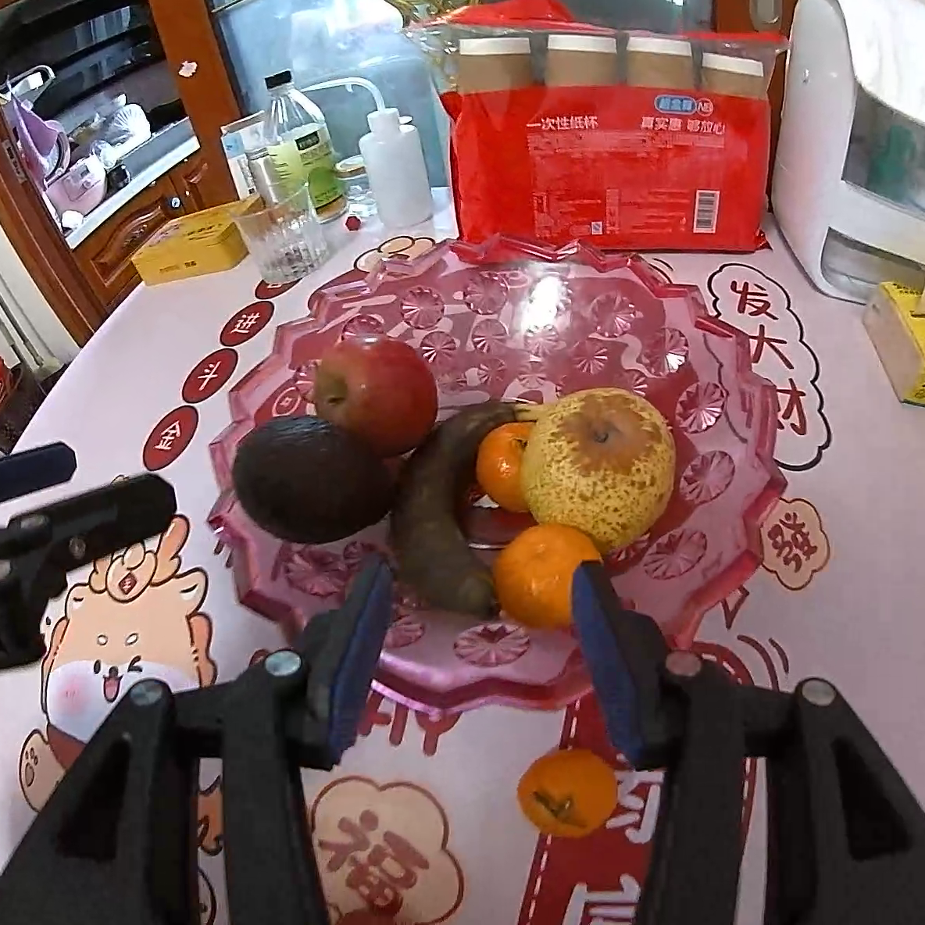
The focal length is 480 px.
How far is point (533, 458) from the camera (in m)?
0.191
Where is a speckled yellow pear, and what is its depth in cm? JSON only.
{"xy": [601, 469], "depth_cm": 17.5}
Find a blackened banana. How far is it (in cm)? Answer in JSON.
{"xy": [437, 512], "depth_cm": 21.1}
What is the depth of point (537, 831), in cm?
15.5
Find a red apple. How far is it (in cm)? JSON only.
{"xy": [376, 394], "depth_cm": 21.8}
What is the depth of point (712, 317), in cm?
22.8
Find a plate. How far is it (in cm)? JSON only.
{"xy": [730, 582], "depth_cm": 14.6}
